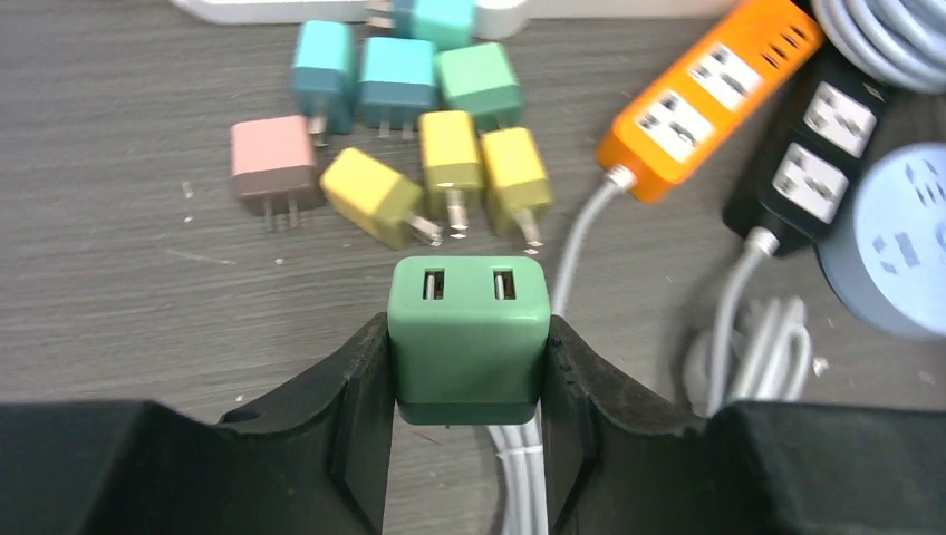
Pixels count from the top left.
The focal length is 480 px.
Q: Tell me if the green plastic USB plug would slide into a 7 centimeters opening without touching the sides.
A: yes
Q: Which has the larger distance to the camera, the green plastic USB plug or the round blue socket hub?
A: round blue socket hub
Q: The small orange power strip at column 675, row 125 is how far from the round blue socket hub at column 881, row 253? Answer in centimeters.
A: 13.1
